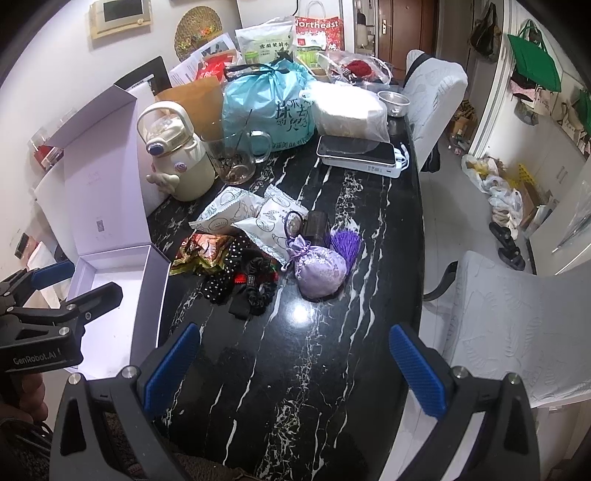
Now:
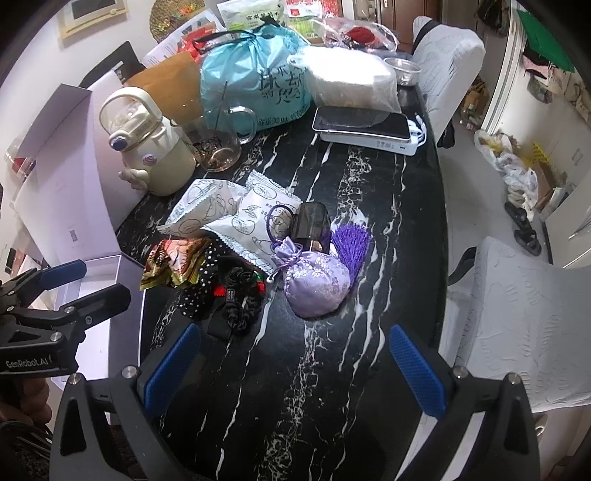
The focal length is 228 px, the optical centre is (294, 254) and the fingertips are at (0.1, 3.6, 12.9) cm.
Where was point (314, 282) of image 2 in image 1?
[320, 267]
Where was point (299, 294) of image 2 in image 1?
[309, 277]
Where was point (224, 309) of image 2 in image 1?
[244, 292]
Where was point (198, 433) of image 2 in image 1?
[212, 407]
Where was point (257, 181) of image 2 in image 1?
[274, 193]
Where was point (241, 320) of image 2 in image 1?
[259, 300]
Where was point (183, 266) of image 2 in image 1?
[213, 255]
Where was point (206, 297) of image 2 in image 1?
[228, 283]
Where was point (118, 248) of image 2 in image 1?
[149, 238]
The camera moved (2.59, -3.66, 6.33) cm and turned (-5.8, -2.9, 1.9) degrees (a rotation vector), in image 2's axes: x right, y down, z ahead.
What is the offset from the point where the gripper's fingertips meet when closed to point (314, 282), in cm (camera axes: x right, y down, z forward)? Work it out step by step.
In image 1: (320, 267)
Lens distortion: small
Without the rotation = (320, 267) rotated by (5.8, 2.9, -1.9) degrees = (332, 243)
Shift in y = 243 − 282 = -39 px
Pixels from centre = 243 − 254 = -11 px
Depth = (focal length × move down − pixels from centre × move ahead) / shift = (228 × (-3.66) − (-11) × 6.33) / (-39) = (-834.48 − (-69.63)) / (-39) = -764.85 / (-39) = 19.6 cm
Right of the camera = (x − centre x) × depth / focal length = (314 − 294) × 19.6 / 228 = 1.7 cm
Down from the camera = (y − centre y) × depth / focal length = (282 − 254) × 19.6 / 228 = 2.4 cm
Offset = (right, down, depth) − fingertips = (1.7, 2.4, 19.6) − (0.1, 3.6, 12.9) = (1.6, -1.2, 6.7) cm
Would the fingertips close on that exact spot? no
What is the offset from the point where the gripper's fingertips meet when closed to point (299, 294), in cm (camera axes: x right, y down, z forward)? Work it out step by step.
In image 1: (309, 277)
Lens distortion: small
Without the rotation = (309, 277) rotated by (5.8, 2.9, -1.9) degrees = (321, 253)
Shift in y = 253 − 294 = -41 px
Pixels from centre = 253 − 254 = -1 px
Depth = (focal length × move down − pixels from centre × move ahead) / shift = (228 × (-3.66) − (-1) × 6.33) / (-41) = (-834.48 − (-6.33)) / (-41) = -828.15 / (-41) = 20.2 cm
Right of the camera = (x − centre x) × depth / focal length = (299 − 294) × 20.2 / 228 = 0.4 cm
Down from the camera = (y − centre y) × depth / focal length = (294 − 254) × 20.2 / 228 = 3.5 cm
Offset = (right, down, depth) − fingertips = (0.4, 3.5, 20.2) − (0.1, 3.6, 12.9) = (0.3, -0.1, 7.3) cm
Would the fingertips close on that exact spot? no
